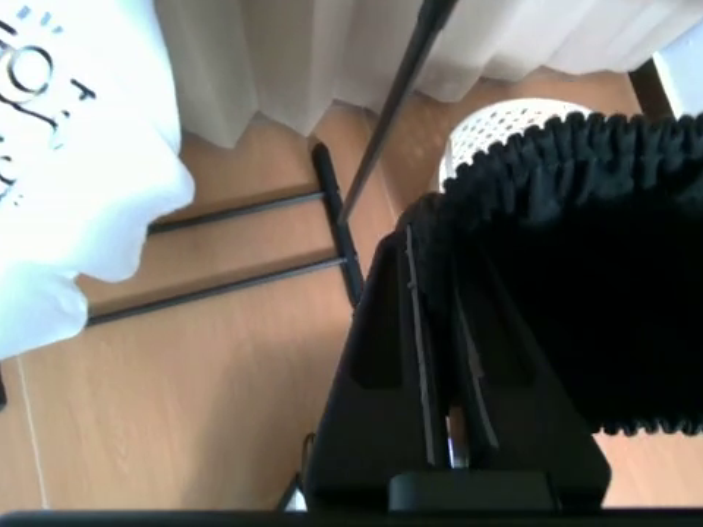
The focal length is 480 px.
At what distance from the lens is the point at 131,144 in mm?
581

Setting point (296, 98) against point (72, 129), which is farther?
point (296, 98)

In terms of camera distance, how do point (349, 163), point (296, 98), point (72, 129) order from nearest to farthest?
point (72, 129) < point (296, 98) < point (349, 163)

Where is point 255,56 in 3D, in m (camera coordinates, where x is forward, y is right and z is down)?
(0.896, -0.173, -0.380)

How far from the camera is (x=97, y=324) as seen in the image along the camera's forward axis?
104.6 cm

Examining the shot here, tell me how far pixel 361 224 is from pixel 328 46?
0.419 m

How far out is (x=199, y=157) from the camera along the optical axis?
3.723ft

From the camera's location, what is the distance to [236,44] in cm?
84.9

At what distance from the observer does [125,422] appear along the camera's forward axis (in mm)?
1029

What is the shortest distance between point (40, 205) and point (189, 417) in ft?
2.153

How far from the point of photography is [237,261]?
43.66 inches

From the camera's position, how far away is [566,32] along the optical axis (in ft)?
3.400

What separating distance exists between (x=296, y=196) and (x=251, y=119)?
222mm

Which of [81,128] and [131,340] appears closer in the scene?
[81,128]

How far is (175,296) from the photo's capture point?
1075 millimetres

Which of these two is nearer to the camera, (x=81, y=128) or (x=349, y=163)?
(x=81, y=128)

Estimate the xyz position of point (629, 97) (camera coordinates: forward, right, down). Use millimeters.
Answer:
(1359, 825, -495)

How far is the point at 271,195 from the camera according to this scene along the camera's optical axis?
1137mm

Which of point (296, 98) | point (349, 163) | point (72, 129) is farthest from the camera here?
point (349, 163)

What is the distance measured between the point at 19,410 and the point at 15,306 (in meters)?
0.589

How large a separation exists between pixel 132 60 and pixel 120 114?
57 mm

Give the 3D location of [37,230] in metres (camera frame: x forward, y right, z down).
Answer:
(0.524, -0.323, -0.034)

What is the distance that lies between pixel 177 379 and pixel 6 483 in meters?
0.353
